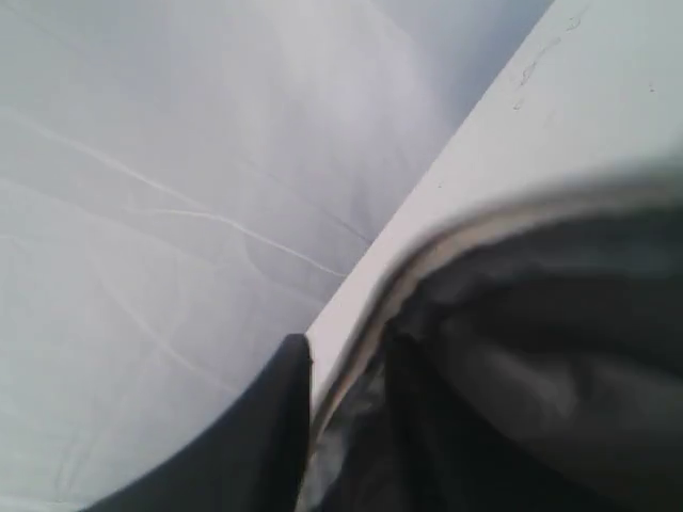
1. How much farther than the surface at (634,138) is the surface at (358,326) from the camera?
Roughly 10.1 cm.
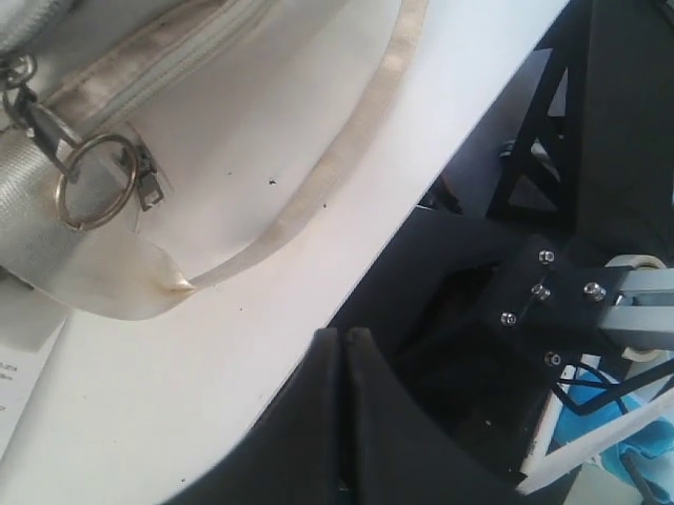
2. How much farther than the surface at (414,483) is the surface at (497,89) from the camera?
Roughly 30.0 cm.
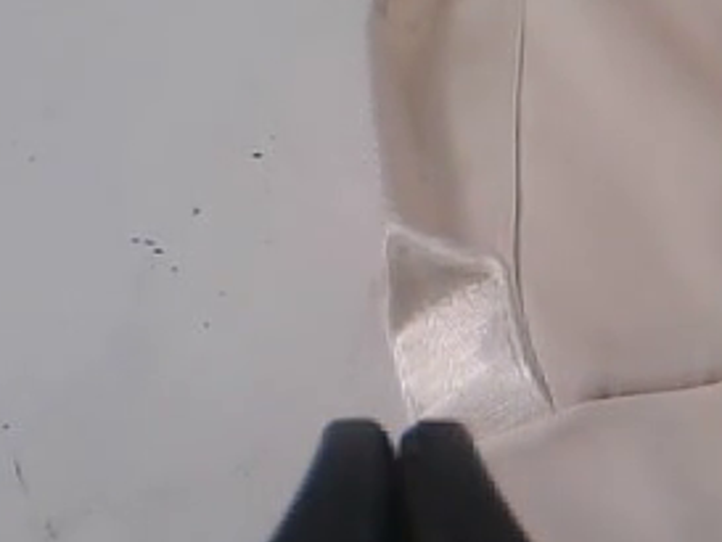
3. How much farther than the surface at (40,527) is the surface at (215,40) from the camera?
Roughly 10.3 cm.
